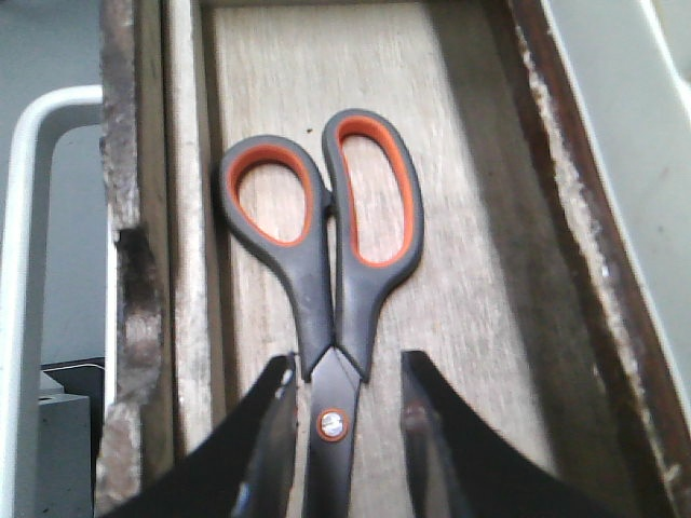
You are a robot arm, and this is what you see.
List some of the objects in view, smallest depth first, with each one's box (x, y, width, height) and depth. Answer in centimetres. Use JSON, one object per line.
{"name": "gray and orange scissors", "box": [218, 109, 205, 409], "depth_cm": 19.1}
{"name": "wooden drawer", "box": [97, 0, 594, 517], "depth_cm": 20.6}

